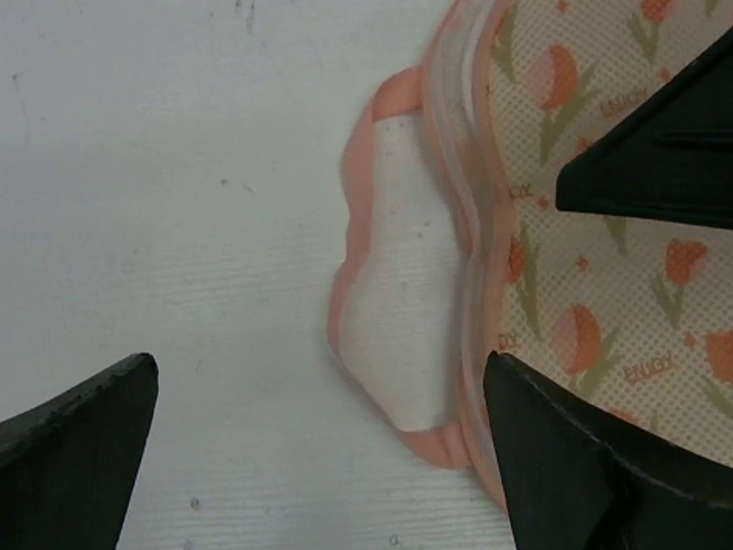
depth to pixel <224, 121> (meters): 0.308
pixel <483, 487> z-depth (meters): 0.281
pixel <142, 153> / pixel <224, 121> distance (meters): 0.044
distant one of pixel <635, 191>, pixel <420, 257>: pixel <420, 257>
